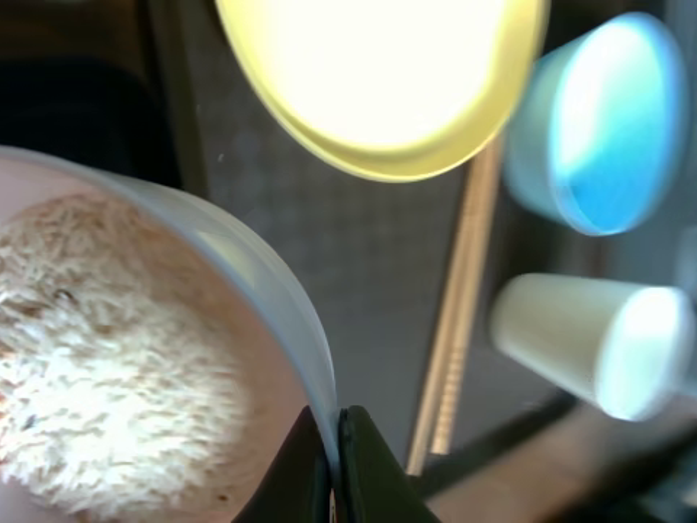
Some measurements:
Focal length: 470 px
**Tell me the distance between the surface at [13, 119] and the surface at [500, 295]. Roughly is fine. Tell me briefly.**
It's about 28 centimeters.

**What is the depth value of the surface at [22, 70]? Roughly is fine. Tell me briefly.**
Roughly 16 centimeters.

**Which of these two is further from the camera: the surface at [263, 157], the surface at [678, 333]? Tell me briefly.**
That's the surface at [678, 333].

